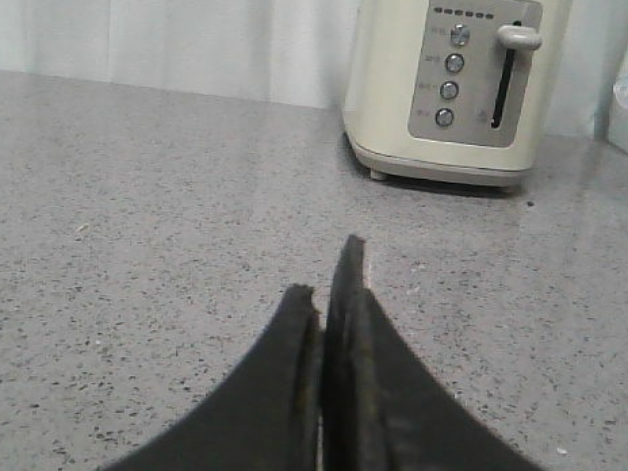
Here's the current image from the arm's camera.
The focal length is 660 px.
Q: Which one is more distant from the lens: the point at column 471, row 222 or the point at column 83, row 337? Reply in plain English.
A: Looks like the point at column 471, row 222.
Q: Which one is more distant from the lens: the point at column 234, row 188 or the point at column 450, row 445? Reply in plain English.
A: Looks like the point at column 234, row 188.
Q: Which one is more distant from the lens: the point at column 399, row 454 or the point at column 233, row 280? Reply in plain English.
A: Looks like the point at column 233, row 280.
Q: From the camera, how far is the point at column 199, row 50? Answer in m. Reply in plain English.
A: Approximately 0.739m.
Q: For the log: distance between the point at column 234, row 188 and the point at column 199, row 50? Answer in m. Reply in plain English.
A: 0.319m or so.
